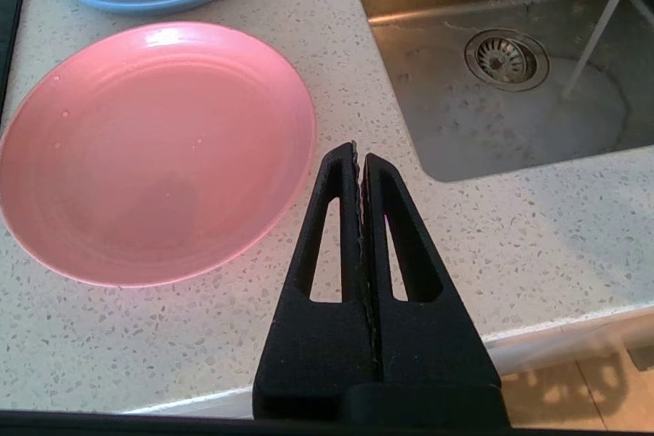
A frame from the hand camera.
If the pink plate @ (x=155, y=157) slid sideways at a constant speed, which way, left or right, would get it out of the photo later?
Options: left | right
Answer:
right
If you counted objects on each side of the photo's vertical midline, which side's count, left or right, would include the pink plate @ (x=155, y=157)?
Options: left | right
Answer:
left
